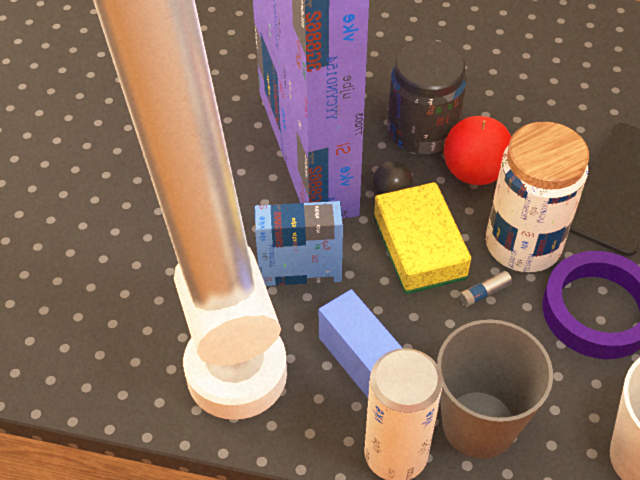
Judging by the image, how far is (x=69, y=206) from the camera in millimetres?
986

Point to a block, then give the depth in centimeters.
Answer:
(354, 337), 83.8 centimeters

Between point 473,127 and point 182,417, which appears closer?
point 182,417

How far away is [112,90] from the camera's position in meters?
1.08

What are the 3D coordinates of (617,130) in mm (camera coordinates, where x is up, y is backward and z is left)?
(115, -1033, -312)

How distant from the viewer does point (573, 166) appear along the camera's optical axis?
834mm

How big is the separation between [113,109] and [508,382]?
20.42 inches

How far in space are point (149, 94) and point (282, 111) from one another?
0.42 meters

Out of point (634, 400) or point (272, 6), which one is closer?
point (634, 400)

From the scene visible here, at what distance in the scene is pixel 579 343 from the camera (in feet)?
2.86

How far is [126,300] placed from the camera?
920 mm

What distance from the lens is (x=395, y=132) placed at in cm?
101.5

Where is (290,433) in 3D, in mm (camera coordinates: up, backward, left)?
(-165, -839, 25)

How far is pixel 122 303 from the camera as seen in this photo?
3.011 ft

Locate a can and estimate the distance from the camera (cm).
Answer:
[401, 413], 70.9 cm

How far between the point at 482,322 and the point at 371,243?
0.644 feet

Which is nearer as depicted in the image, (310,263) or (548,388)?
(548,388)

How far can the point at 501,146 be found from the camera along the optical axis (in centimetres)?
95.6

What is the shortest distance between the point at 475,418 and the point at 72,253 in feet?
1.41
